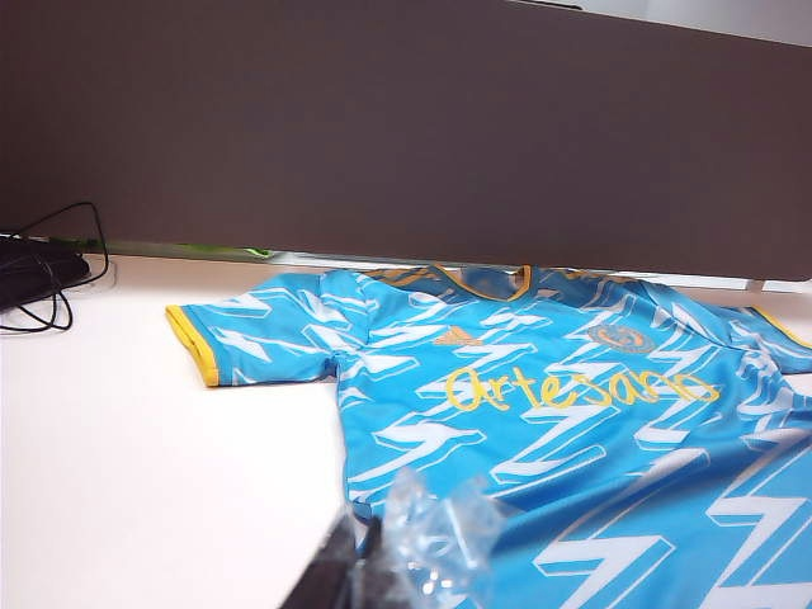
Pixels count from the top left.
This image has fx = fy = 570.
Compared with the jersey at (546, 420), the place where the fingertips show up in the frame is lower.
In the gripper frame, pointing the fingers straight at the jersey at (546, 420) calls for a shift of 0.114m right and 0.235m down.
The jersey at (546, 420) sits 0.404m from the gripper's fingertips.
